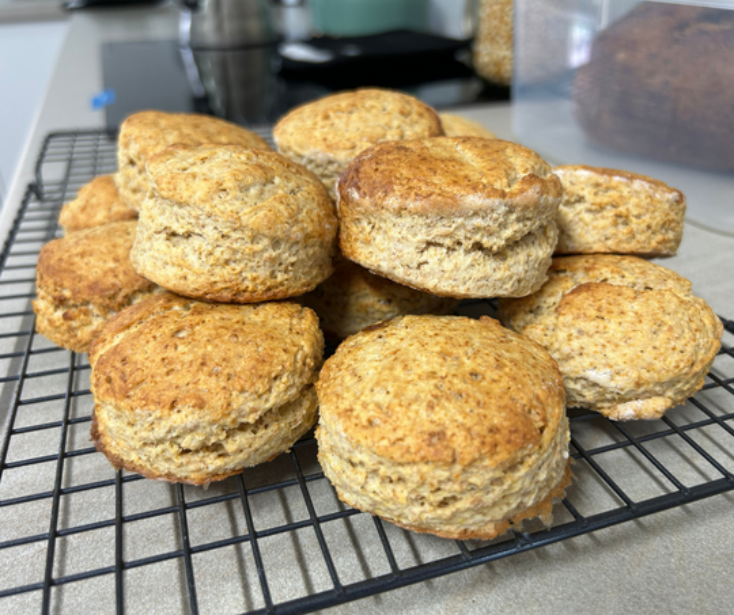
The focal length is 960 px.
Query: How wide is the golden brown scone near 445,425 where the fingers would close on it? Tell me briefly.
Result: I'd say 68 mm.
Query: What's the depth to the golden brown scone near 445,425? Tell me briefly.
Result: Approximately 243 mm.
